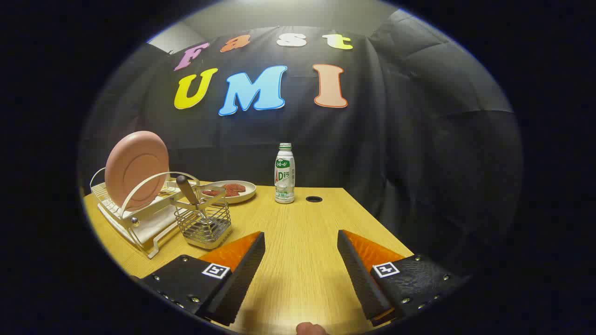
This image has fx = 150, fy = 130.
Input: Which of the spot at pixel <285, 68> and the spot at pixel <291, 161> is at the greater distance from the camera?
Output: spot at pixel <285, 68>
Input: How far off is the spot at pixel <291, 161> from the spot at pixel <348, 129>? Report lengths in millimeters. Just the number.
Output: 377
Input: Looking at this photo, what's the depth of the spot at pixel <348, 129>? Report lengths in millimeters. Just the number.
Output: 662
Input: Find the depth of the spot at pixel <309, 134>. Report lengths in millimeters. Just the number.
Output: 653
